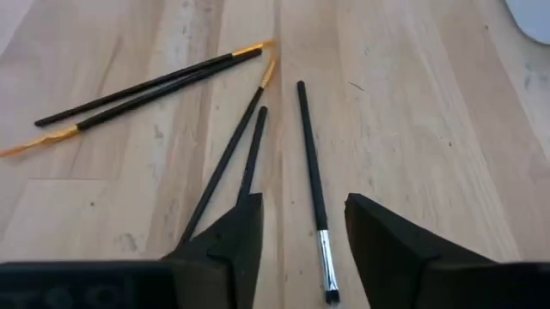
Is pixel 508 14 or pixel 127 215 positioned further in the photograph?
pixel 508 14

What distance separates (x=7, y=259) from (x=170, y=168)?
8.6 cm

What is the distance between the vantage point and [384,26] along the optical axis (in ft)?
0.780

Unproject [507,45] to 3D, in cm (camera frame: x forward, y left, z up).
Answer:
(24.3, -20.3, 9.7)

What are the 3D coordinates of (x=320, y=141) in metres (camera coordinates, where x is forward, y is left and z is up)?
(0.181, -0.029, 0.010)

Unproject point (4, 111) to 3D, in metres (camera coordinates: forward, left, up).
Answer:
(0.168, 0.165, 0.027)

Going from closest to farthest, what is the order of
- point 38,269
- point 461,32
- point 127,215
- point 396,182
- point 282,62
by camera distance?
point 38,269, point 127,215, point 396,182, point 282,62, point 461,32

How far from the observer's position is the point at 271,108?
0.188m

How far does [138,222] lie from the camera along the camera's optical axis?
0.486 ft

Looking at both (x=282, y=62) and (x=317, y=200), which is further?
(x=282, y=62)

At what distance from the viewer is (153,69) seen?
194mm

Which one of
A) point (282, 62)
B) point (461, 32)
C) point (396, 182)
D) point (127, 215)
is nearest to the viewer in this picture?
point (127, 215)

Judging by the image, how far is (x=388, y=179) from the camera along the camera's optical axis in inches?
6.85

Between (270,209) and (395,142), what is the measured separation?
0.315 ft

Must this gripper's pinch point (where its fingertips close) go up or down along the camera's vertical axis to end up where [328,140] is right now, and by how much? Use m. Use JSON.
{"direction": "up", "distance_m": 0.029}

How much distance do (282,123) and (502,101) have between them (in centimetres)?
17.4

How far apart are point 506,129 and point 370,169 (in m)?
0.115

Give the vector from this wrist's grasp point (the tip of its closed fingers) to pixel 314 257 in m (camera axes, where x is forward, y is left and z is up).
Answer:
(0.040, -0.010, -0.036)

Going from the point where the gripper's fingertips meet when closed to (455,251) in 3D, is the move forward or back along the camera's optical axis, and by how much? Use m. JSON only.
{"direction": "back", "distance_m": 0.047}

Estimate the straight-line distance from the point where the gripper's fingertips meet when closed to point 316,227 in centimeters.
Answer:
5.3

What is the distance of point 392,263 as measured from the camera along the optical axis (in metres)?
0.071

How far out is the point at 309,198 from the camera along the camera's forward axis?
0.163 meters

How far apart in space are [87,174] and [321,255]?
138mm

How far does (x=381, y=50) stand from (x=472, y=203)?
132 mm

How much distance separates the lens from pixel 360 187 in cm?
17.0

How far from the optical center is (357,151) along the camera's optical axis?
7.11 inches

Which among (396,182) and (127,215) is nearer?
(127,215)
